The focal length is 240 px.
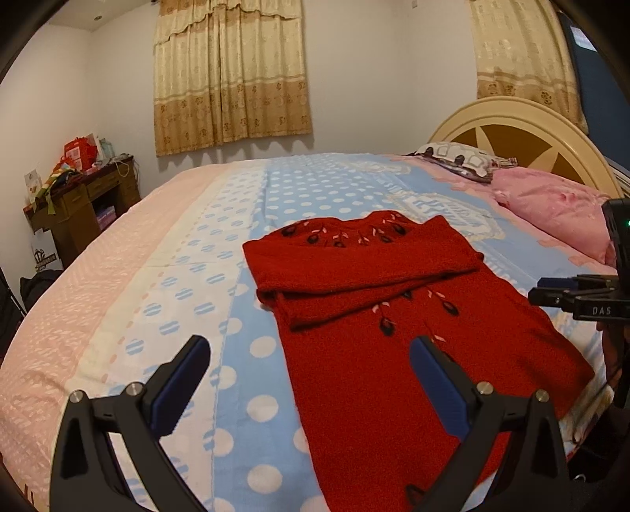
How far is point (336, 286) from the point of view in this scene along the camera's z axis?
0.308 m

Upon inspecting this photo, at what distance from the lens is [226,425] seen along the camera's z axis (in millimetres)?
184

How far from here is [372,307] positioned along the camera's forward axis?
296 mm

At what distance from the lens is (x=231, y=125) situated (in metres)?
1.825

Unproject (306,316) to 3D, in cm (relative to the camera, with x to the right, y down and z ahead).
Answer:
(-0.3, 5.5, 27.7)

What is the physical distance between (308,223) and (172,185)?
2.835 feet

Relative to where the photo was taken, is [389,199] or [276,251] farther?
[389,199]

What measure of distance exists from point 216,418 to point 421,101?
2447 millimetres

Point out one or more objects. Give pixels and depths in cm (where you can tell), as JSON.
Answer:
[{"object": "cluttered wooden desk", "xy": [79, 197]}, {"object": "red knit sweater", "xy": [394, 299], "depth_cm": 30.4}, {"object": "patterned pillow", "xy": [461, 158], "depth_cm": 99.1}, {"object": "cream headboard", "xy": [524, 130]}]

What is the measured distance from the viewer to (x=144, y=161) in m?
1.863

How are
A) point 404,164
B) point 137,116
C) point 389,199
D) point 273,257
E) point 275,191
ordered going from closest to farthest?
point 273,257 < point 389,199 < point 275,191 < point 404,164 < point 137,116

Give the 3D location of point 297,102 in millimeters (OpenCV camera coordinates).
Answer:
(-98, -1519, 1805)

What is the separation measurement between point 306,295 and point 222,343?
122 mm

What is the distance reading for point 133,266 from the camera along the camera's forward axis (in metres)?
0.402

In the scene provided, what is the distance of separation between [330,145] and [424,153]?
1.107 meters

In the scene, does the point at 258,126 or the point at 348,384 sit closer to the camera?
the point at 348,384

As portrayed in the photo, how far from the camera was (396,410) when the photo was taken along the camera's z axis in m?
0.185

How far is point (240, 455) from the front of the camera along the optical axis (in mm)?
161
